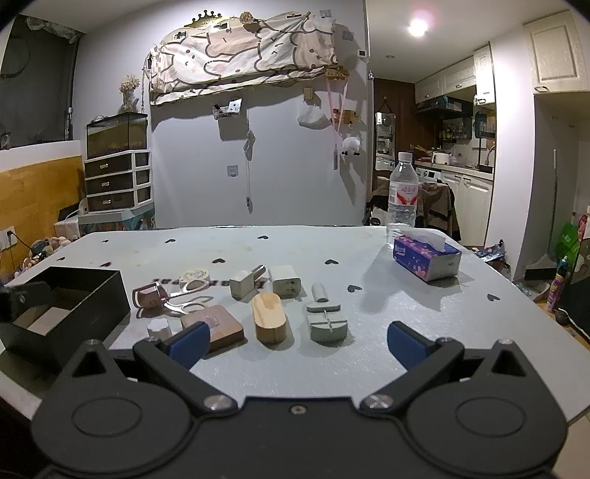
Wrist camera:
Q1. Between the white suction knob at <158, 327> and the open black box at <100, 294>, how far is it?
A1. 10.6 cm.

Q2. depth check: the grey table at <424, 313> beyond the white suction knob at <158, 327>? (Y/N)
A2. Y.

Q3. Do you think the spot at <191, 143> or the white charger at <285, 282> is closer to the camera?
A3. The white charger at <285, 282>.

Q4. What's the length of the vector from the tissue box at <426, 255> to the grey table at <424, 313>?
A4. 11.8 cm.

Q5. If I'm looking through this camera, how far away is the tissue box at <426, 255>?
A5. 44.0 cm.

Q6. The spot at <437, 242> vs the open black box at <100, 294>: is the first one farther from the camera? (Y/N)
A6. Y.

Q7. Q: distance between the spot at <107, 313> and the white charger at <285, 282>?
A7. 27.0 cm.

